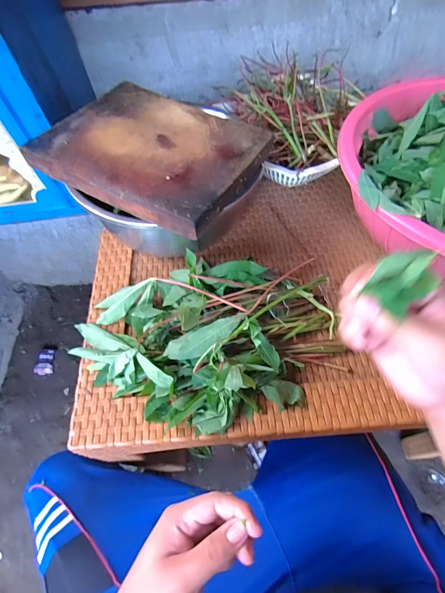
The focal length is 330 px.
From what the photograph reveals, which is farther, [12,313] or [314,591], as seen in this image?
[12,313]

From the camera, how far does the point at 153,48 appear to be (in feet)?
2.45

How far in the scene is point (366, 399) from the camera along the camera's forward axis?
1.438 ft

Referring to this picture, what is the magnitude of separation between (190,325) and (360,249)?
333mm

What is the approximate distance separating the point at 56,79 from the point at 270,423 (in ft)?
2.22

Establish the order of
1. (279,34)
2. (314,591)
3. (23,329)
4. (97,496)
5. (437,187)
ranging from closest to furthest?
(314,591) < (437,187) < (97,496) < (279,34) < (23,329)

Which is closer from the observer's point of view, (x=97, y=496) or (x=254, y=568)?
(x=254, y=568)

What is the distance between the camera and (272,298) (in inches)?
19.19

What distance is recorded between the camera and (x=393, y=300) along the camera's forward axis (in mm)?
247

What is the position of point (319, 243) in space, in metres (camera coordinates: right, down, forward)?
(0.171, -0.093, 0.589)

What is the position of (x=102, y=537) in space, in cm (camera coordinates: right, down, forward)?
(-16.4, 33.1, 45.7)

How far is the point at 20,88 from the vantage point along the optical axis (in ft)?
1.65

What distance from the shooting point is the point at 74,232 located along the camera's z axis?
1.16 metres

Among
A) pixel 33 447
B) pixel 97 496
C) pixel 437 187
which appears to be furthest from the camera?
pixel 33 447

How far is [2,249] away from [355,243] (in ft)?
3.94

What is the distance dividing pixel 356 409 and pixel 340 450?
0.16m

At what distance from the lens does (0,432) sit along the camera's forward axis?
110.4 cm

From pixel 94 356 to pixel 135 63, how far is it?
2.247 feet

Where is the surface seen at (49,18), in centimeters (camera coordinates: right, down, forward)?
(-30.9, -49.8, 59.5)

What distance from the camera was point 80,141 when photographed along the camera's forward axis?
490 millimetres

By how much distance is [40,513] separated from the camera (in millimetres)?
499

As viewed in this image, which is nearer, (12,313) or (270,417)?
(270,417)

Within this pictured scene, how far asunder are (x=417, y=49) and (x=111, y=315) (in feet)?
3.09
